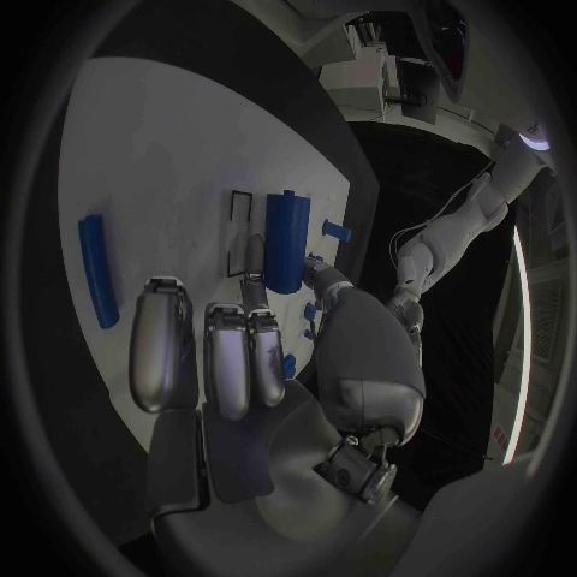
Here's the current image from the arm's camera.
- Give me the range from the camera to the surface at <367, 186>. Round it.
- Estimated at 42 cm.
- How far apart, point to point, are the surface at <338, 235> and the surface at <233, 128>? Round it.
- Roughly 18 cm in a straight line.
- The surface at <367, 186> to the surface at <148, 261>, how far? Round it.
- Estimated: 53 cm.
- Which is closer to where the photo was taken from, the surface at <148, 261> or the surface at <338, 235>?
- That would be the surface at <148, 261>.
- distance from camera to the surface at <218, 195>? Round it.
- 11 cm.
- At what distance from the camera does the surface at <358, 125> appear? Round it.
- Estimated at 104 cm.
